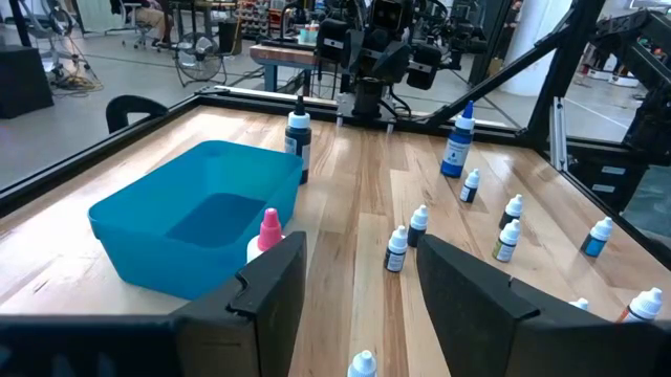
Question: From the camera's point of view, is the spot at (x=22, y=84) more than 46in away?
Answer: Yes

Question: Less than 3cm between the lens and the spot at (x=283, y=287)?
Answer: No

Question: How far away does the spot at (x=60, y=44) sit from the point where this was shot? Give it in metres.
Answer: Around 3.558m

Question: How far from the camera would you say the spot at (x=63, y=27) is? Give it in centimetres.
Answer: Around 357.6cm

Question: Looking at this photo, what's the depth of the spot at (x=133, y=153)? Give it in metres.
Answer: Around 0.499m

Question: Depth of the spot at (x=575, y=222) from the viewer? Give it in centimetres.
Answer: Around 45.8cm

